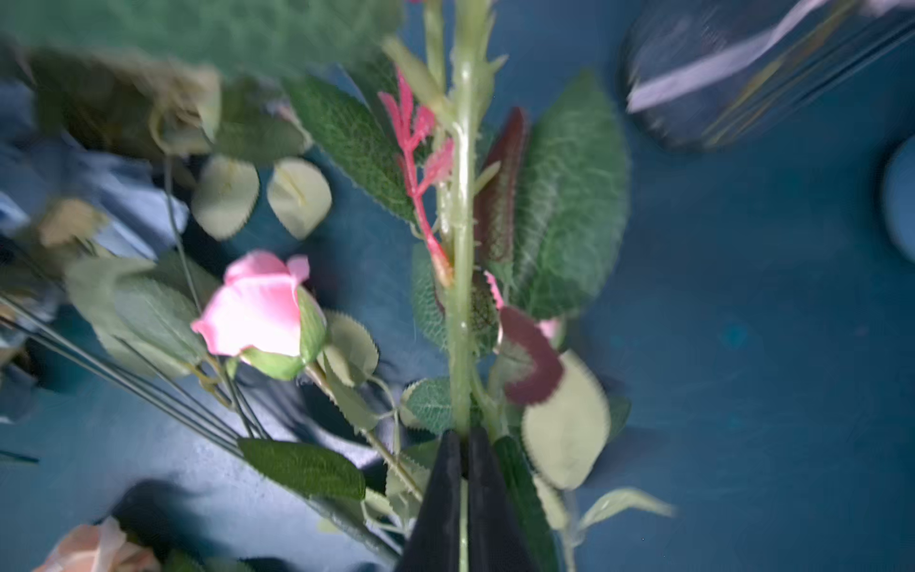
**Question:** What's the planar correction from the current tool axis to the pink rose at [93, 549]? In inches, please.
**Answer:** Left: 7.5 in / down: 4.0 in.

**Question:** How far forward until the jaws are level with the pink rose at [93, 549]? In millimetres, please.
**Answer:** 23 mm.

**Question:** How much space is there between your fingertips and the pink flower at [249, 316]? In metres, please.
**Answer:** 0.123 m.

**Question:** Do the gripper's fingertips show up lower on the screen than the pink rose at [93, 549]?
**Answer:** No.

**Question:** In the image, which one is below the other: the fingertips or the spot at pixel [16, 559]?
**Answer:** The spot at pixel [16, 559].

